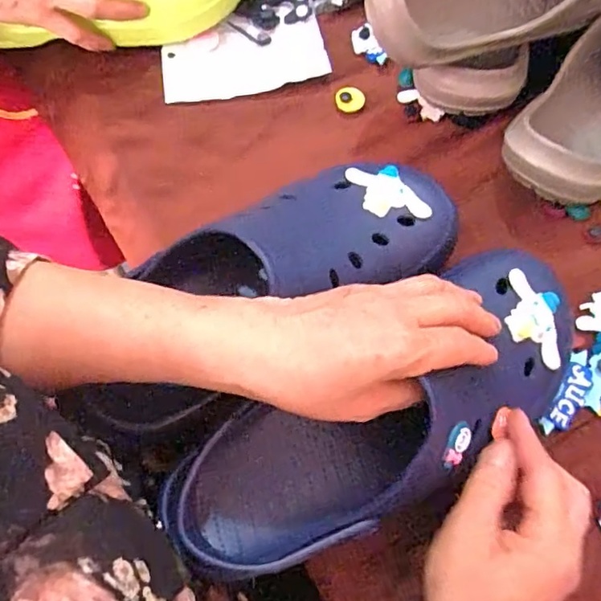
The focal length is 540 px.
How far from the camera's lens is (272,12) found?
1.667ft

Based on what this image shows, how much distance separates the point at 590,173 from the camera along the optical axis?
38.8cm

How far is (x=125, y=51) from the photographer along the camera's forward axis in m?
0.483

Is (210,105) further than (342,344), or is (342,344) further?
(210,105)

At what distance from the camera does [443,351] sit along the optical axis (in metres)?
0.266

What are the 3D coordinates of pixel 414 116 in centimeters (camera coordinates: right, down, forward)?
(10.0, -16.1, 46.9)

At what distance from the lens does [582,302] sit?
40.0cm

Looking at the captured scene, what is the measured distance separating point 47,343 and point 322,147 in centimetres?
29.1

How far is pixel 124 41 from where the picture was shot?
1.546ft

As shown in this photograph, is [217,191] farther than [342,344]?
Yes

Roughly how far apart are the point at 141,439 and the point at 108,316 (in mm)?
89

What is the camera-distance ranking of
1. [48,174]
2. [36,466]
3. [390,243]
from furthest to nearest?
[48,174] → [390,243] → [36,466]

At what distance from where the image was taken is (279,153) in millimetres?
459

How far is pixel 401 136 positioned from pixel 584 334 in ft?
0.721

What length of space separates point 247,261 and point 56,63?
0.314 m

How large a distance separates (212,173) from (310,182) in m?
0.111

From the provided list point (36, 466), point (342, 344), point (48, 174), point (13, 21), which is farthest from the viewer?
point (48, 174)

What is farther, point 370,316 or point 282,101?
point 282,101

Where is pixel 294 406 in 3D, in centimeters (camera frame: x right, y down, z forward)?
(-0.3, 5.3, 26.8)

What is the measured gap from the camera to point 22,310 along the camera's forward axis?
0.264 meters

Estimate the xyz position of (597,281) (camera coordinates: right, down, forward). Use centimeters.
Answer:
(22.5, -1.4, 40.7)

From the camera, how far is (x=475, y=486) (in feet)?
0.947
